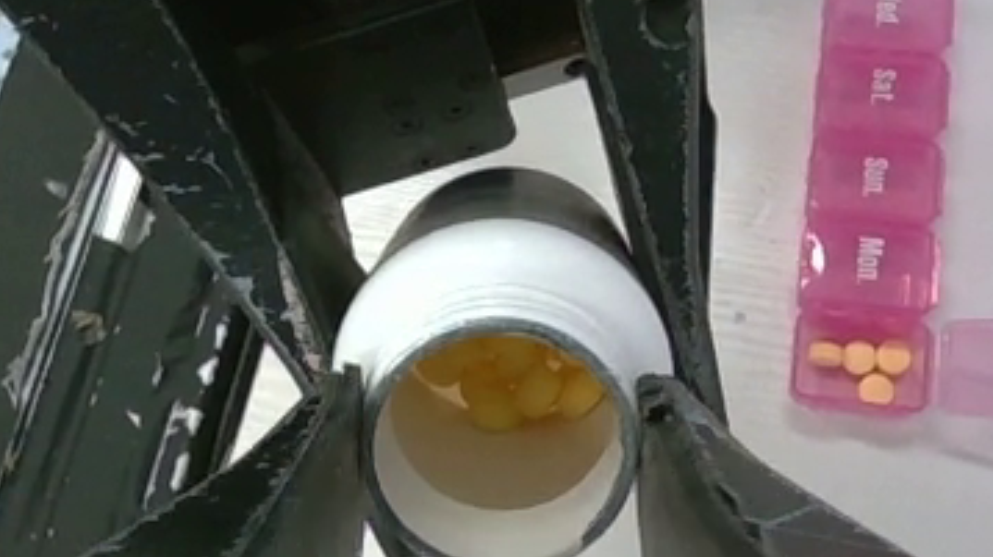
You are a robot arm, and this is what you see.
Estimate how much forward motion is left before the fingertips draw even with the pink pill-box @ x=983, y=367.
approx. 8.7 cm

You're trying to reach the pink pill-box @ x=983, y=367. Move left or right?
right

